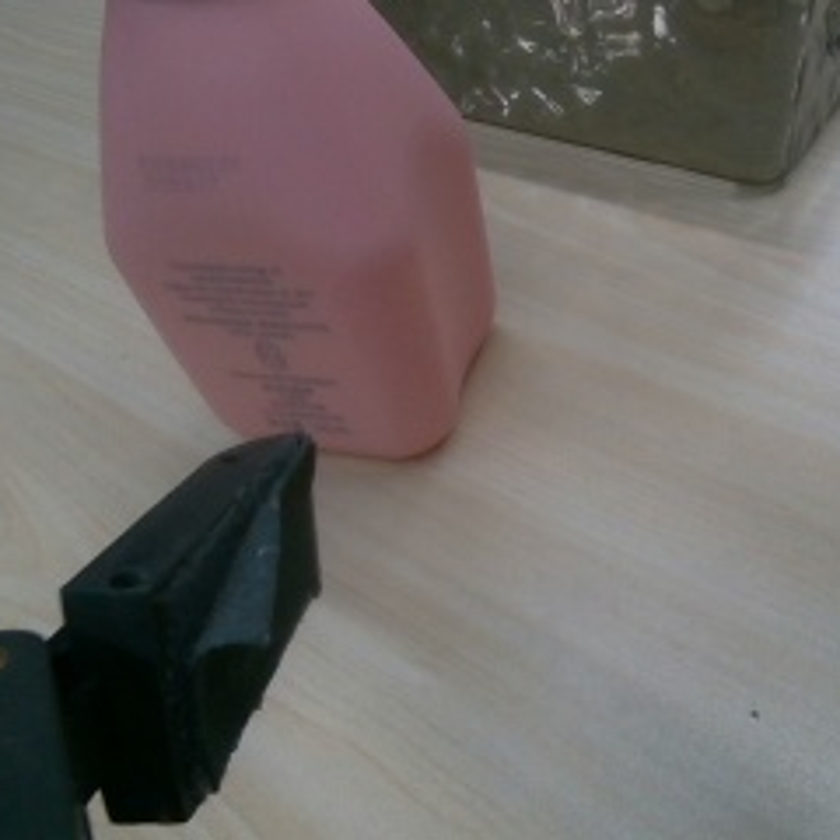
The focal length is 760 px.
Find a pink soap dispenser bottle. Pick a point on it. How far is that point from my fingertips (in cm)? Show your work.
Where the fingertips would meet: at (594, 464), depth ~ 11.2 cm
Pink soap dispenser bottle: at (295, 218), depth ~ 14.4 cm
Forward = object depth - fingertip depth = 14.4 - 11.2 = 3.2 cm
Right of the fingertips ~ -5.4 cm
Down from the fingertips ~ -4.5 cm
Straight-line distance = sqrt(forward**2 + right**2 + down**2) = sqrt(3.2**2 + (-5.4)**2 + (-4.5)**2) = 7.7 cm
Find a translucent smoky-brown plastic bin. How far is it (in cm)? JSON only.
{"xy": [698, 85], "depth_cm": 24.1}
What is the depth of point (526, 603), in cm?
17.1
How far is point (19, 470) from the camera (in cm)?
21.3
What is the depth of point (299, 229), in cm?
14.5
